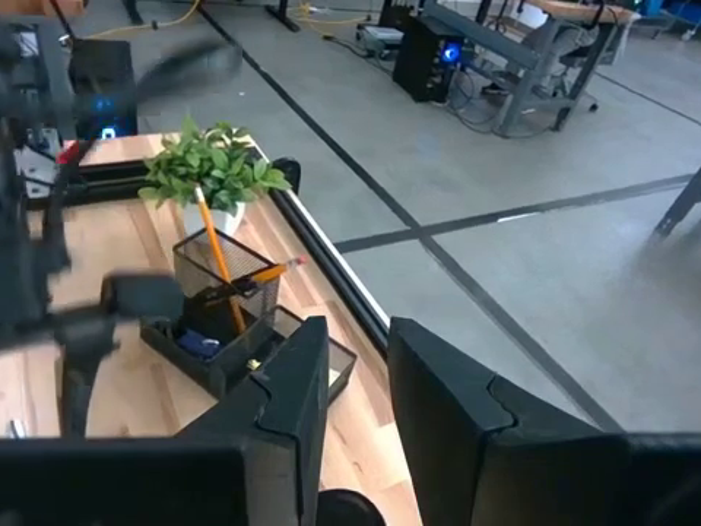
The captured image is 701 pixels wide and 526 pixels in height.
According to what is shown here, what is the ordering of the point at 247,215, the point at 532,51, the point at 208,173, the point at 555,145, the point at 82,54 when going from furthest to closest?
the point at 555,145
the point at 532,51
the point at 82,54
the point at 247,215
the point at 208,173

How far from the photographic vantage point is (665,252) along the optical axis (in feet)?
8.125

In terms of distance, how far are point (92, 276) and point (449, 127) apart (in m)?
2.977

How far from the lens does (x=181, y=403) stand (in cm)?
45.4

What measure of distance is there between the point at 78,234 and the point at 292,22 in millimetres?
4398

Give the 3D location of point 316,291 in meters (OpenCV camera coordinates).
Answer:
(-0.045, 0.036, 0.607)

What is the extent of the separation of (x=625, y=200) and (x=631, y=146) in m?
0.894

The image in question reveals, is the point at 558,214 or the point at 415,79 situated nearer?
the point at 558,214

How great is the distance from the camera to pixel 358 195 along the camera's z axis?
2.381 meters

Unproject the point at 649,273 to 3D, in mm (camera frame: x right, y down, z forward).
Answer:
(1393, 51, 2301)

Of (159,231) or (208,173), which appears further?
(159,231)

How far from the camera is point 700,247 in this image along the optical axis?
256.1 centimetres

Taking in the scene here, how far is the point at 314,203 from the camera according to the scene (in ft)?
7.403

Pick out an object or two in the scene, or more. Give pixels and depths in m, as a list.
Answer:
- black organizer (230, 314): 0.495 m

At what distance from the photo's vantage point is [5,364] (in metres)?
0.443

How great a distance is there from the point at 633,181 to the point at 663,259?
31.85 inches

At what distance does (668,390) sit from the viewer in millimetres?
1743

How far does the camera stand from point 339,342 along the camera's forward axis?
54.7 centimetres
